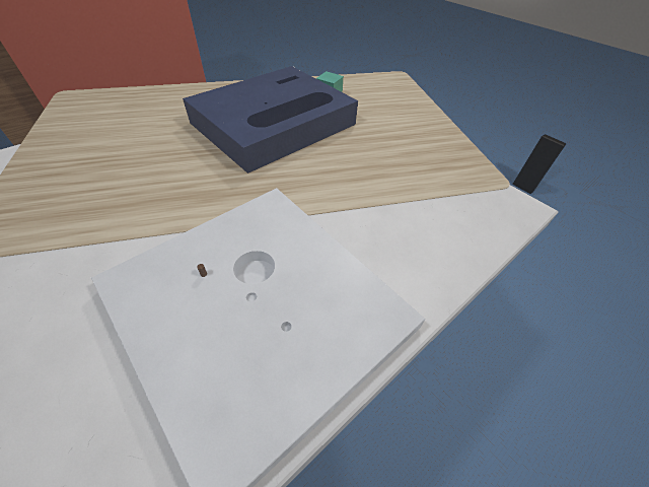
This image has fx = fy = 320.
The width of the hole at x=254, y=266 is 37 mm.
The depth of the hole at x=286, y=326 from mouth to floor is 6 mm.
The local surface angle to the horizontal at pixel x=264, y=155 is 90 degrees.
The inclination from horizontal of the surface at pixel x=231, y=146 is 89 degrees.
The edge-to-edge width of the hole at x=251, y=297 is 9 mm.
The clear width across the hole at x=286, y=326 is 8 mm.
